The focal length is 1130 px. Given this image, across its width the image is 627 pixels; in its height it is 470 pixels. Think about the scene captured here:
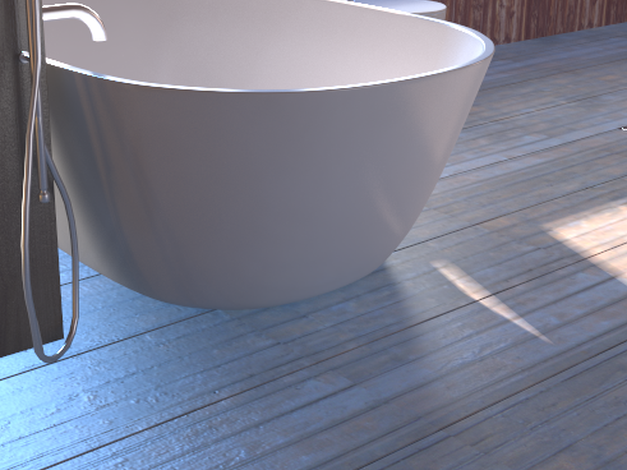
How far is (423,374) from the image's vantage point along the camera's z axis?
2614mm

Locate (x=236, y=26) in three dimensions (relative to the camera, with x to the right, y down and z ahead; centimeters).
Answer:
(-26, -71, 383)

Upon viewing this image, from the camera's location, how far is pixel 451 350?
2734 mm

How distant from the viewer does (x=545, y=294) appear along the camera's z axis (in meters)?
3.06

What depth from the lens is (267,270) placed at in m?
2.75

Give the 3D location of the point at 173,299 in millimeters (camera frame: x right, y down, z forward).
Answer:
(-357, 164, 2875)

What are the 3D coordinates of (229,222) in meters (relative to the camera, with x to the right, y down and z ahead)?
(-0.20, -0.03, 2.63)

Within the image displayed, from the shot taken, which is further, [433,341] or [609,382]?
[433,341]

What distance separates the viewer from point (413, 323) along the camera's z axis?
2.87 m

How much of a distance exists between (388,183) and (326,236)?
0.65 feet

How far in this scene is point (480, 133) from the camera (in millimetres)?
4542

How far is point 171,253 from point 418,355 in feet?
2.10

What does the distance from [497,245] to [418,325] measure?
63 centimetres

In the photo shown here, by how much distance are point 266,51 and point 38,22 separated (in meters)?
1.44

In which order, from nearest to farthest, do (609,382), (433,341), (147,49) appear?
(609,382)
(433,341)
(147,49)

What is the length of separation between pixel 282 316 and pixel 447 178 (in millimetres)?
1291

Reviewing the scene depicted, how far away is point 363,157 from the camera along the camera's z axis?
2.61 metres

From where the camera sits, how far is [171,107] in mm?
2455

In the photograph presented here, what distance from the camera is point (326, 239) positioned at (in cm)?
274

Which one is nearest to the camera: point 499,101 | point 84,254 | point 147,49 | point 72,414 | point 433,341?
point 72,414

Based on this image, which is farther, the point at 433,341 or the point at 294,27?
the point at 294,27

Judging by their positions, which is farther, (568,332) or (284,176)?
(568,332)

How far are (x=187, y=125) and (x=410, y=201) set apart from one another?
68cm
